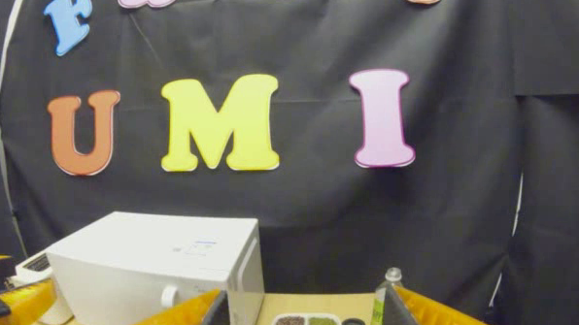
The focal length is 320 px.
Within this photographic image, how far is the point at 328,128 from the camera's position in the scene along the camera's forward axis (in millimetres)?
858

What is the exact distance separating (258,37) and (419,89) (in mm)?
494

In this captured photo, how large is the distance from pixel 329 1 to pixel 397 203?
71.4cm

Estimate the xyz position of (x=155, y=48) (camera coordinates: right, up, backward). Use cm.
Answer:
(-42.4, 41.3, -86.7)

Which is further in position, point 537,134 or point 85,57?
point 85,57

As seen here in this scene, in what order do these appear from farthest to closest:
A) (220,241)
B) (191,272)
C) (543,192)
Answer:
(543,192) → (220,241) → (191,272)

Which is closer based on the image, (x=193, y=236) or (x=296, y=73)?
(x=193, y=236)

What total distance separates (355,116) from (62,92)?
1001mm

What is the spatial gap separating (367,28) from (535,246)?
914 mm

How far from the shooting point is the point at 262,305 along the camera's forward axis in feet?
2.380

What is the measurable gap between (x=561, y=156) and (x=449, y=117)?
37.3 centimetres

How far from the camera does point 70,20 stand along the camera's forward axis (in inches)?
32.43

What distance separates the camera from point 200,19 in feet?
2.776

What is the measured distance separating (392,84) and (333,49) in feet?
0.666

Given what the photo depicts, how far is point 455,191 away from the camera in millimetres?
841

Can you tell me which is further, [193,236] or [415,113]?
[415,113]

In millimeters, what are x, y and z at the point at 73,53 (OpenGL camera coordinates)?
(-770, 449, -850)

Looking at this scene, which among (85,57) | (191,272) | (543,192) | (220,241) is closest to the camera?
(191,272)

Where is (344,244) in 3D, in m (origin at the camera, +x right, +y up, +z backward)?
(0.162, -0.276, -0.880)

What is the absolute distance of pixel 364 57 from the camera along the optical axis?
831 millimetres

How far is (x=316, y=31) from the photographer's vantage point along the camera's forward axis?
84.0 centimetres

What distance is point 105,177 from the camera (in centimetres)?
89.7

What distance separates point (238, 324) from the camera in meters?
0.497
